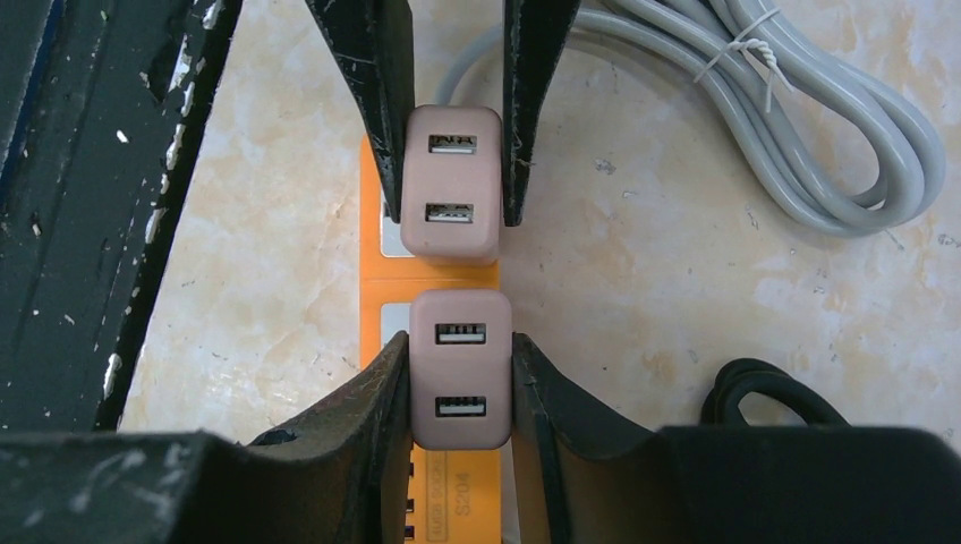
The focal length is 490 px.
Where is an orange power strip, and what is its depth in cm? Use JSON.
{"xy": [439, 493], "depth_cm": 4.8}
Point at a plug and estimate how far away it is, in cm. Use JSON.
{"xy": [451, 153], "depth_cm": 12.6}
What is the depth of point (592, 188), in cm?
20.1
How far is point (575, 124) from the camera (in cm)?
20.2
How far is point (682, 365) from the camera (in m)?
0.20
